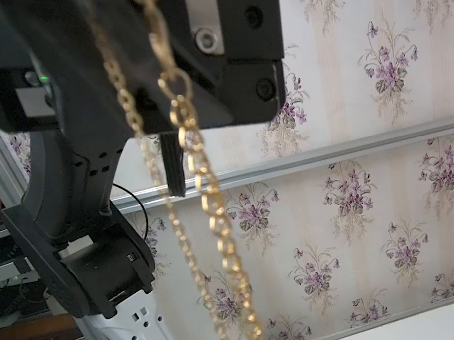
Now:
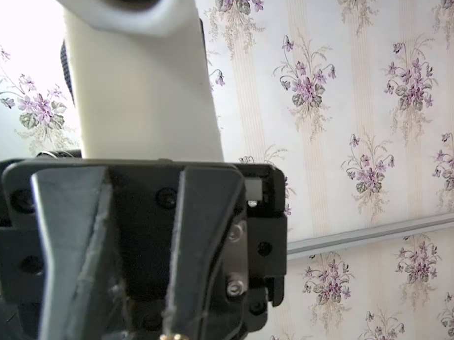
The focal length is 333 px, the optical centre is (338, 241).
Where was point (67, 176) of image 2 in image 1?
moved
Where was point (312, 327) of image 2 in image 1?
[334, 239]
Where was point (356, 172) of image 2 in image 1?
[375, 68]
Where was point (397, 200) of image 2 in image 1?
[421, 99]
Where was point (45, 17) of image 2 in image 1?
out of view
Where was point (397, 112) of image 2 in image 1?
out of view
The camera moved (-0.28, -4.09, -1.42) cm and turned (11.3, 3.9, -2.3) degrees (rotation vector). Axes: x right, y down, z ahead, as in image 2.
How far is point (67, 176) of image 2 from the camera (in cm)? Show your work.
Same point in image 1: it moved, so can't triangulate
Estimated depth ≈ 10.2 cm
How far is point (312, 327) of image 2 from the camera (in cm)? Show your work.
Same point in image 1: (334, 239)
Lens distortion: small, but non-square pixels can throw off triangulation
Estimated depth ≈ 76.8 cm
